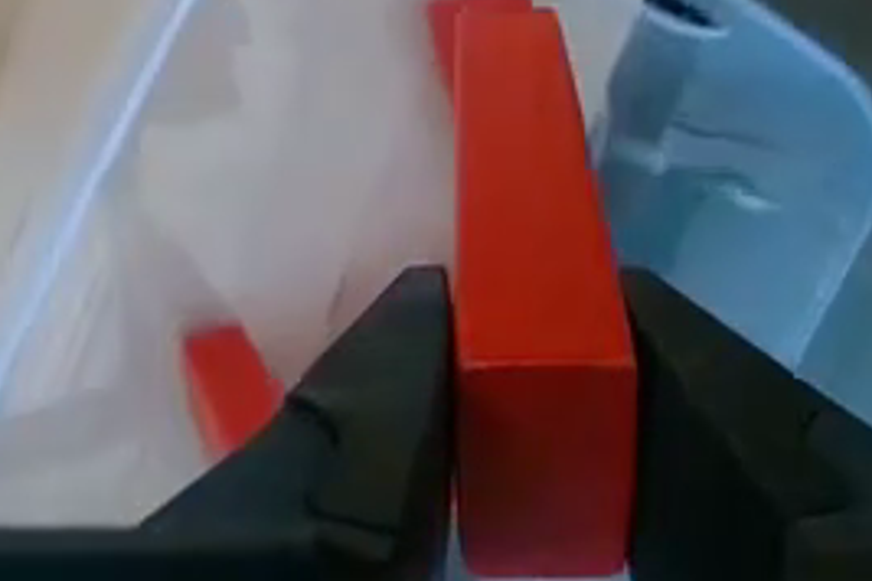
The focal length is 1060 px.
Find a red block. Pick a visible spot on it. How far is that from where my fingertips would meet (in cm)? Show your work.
Where the fingertips would meet: at (533, 325), depth: about 11.0 cm
Red block: at (547, 370), depth: about 8.4 cm
Ahead = object depth - fingertip depth = 8.4 - 11.0 = -2.6 cm
Right of the fingertips: about -0.1 cm
Down from the fingertips: about -0.1 cm
Distance = sqrt(ahead^2 + right^2 + down^2) = sqrt((-2.6)^2 + (-0.1)^2 + (-0.1)^2) = 2.6 cm
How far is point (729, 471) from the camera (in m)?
0.067
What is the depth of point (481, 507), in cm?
8.8
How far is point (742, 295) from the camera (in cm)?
22.4
